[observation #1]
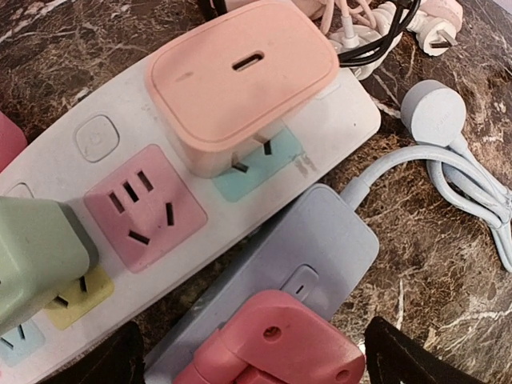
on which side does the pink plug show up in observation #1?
Left

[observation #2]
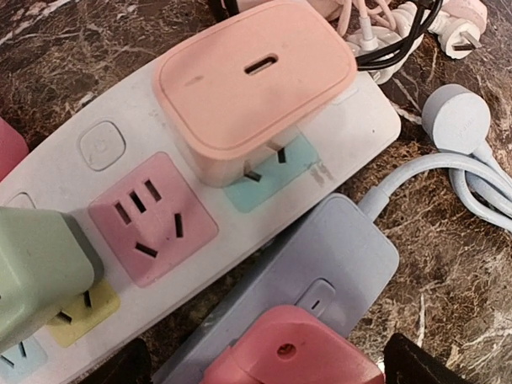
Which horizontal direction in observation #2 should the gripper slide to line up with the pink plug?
Left

